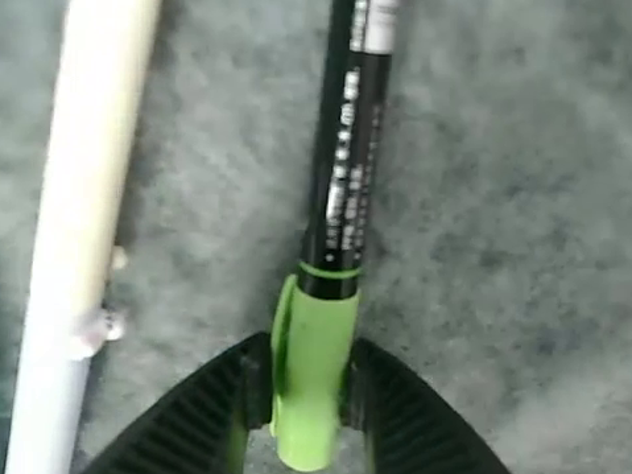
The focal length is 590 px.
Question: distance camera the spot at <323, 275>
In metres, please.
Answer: 0.113 m

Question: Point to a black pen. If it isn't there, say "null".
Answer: <348, 143>

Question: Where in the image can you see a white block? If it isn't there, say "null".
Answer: null

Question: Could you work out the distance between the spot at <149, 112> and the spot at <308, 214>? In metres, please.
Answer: 0.034 m

